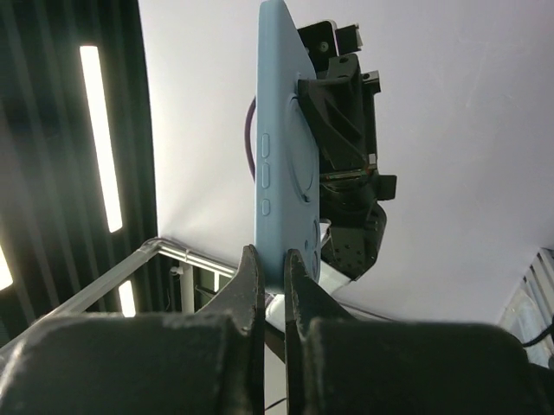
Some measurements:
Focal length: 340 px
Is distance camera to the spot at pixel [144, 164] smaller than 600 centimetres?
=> yep
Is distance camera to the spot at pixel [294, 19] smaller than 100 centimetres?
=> yep
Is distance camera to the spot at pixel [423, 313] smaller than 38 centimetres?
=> nope
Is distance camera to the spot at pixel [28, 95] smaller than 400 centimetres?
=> yep
